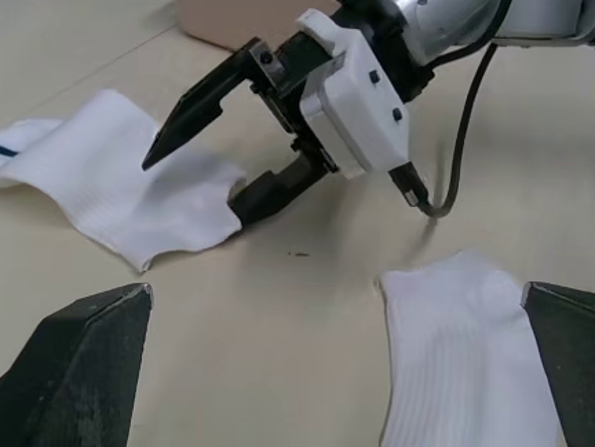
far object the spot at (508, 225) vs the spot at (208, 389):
the spot at (508, 225)
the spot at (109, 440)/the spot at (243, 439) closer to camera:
the spot at (109, 440)
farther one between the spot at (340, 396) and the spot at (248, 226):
the spot at (248, 226)
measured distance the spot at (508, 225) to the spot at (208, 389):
215 millimetres
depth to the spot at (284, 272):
289 millimetres
